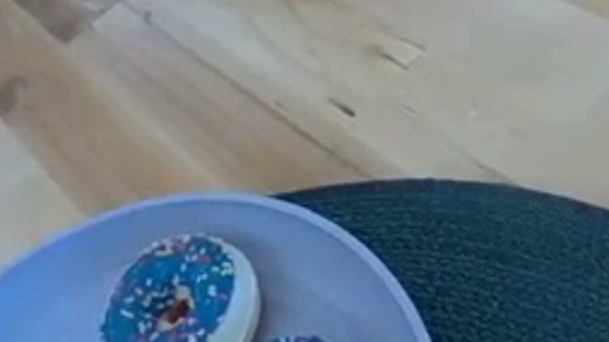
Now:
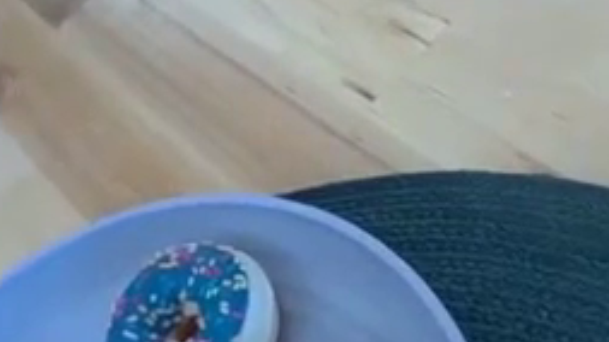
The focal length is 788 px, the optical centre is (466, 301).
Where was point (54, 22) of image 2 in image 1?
[64, 39]
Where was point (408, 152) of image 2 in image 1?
[382, 162]
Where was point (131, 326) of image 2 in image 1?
[128, 306]
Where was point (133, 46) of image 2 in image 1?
[137, 63]
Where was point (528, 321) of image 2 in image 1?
[481, 309]
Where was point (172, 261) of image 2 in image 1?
[167, 249]
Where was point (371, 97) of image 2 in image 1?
[352, 113]
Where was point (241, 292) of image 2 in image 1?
[228, 277]
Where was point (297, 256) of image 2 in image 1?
[278, 248]
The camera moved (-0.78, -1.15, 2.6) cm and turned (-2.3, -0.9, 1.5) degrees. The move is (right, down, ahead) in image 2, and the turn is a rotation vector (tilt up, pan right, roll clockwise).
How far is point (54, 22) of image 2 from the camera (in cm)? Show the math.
Match in image 1: (64, 39)
Lens distortion: small
Corrected for the turn = (64, 39) rotated by (2.3, 0.9, -1.5) degrees = (67, 16)
Shift in x = 67 - 54 = 13 px
Pixels from centre = 67 - 466 = -399 px
Depth = (focal length * move right - pixels from centre * move ahead) / shift = (788 * (-0.78) - (-399) * 2.6) / 13 = (-614.64 - (-1037.4)) / 13 = 422.76 / 13 = 32.5 cm
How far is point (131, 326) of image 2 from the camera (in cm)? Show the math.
Match in image 1: (128, 306)
Lens distortion: small
Corrected for the turn = (128, 306) rotated by (2.3, 0.9, -1.5) degrees = (142, 283)
Shift in y = 283 - 326 = -43 px
Pixels from centre = 283 - 301 = -18 px
Depth = (focal length * move down - pixels from centre * move ahead) / shift = (788 * (-1.15) - (-18) * 2.6) / (-43) = (-906.2 - (-46.8)) / (-43) = -859.4 / (-43) = 20.0 cm
